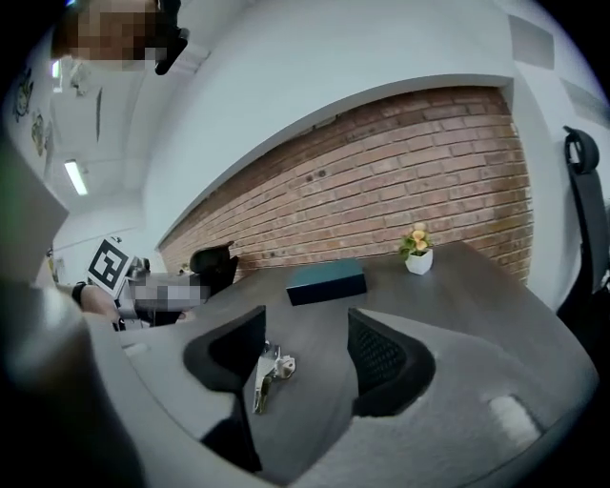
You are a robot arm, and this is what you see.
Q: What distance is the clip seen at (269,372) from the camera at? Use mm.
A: ~200 millimetres
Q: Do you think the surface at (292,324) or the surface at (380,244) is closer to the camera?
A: the surface at (292,324)
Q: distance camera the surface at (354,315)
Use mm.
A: ~78 millimetres
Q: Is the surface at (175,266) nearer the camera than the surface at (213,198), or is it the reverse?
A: the surface at (213,198)
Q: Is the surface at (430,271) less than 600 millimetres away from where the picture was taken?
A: yes
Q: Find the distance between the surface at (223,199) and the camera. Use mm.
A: ~993 millimetres
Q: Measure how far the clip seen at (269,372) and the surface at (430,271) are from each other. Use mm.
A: ~497 millimetres
